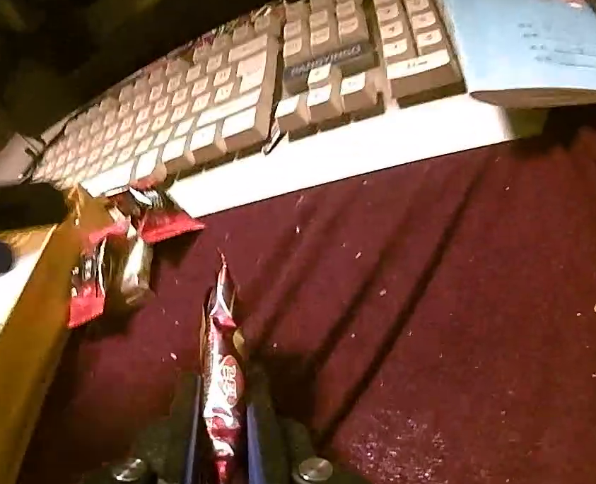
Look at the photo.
the spot at pixel (510, 193) camera depth (cm) = 15
the spot at pixel (553, 92) camera depth (cm) = 14
the spot at pixel (488, 11) camera depth (cm) = 16
the spot at pixel (283, 232) camera depth (cm) = 19
the spot at pixel (395, 477) camera depth (cm) = 10
the spot at pixel (263, 303) camera depth (cm) = 17
camera depth of the spot at pixel (16, 196) (cm) = 12
Euclidean distance the spot at pixel (488, 11) to the spot at pixel (16, 196) (cm) = 21
